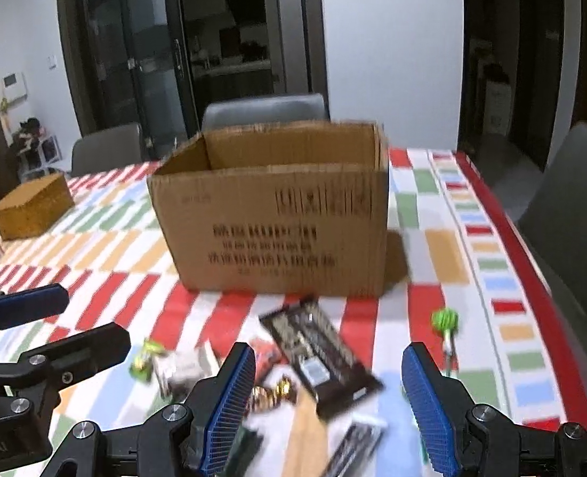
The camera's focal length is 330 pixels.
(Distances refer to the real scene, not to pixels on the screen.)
The estimated distance from pixel (327, 41) to pixel (472, 102) is 8.5 feet.
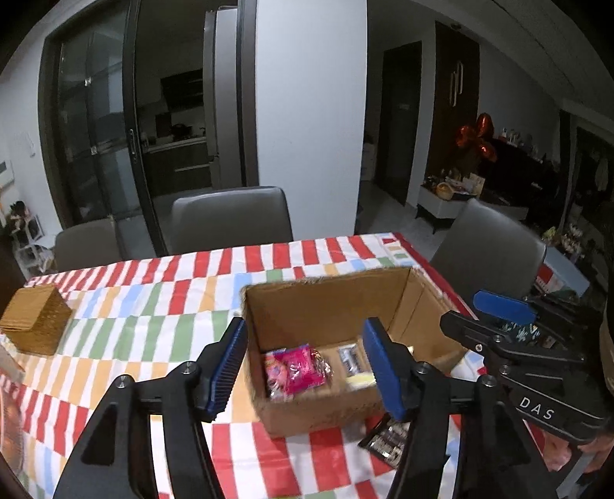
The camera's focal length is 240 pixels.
The estimated distance from pixel (134, 171) to pixel (416, 70) is 9.4 feet.
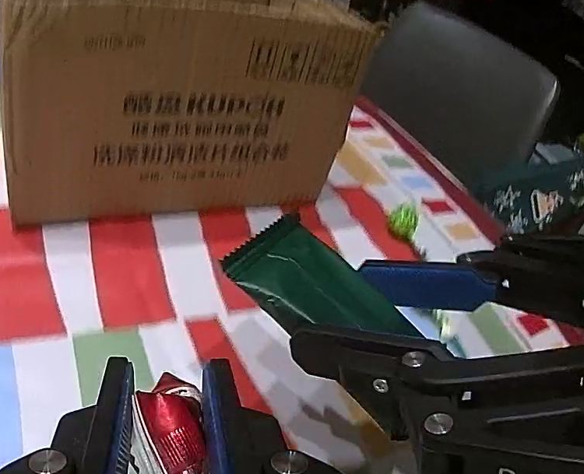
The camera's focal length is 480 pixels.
The estimated distance from pixel (413, 56) to pixel (188, 270) is 2.5 feet.
